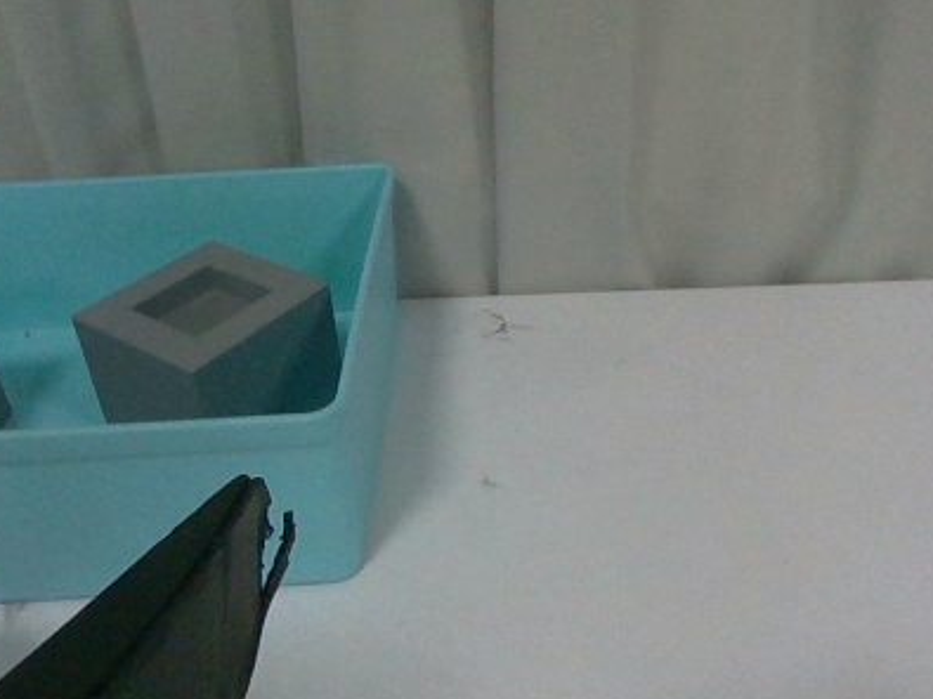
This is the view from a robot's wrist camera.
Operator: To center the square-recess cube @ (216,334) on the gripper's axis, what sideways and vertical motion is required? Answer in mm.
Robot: left: 160mm and down: 178mm
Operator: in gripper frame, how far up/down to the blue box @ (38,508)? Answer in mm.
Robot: down: 205mm
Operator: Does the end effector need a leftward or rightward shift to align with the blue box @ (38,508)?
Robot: left
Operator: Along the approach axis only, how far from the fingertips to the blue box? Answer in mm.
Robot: 206mm
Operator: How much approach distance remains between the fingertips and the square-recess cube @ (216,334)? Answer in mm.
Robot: 295mm
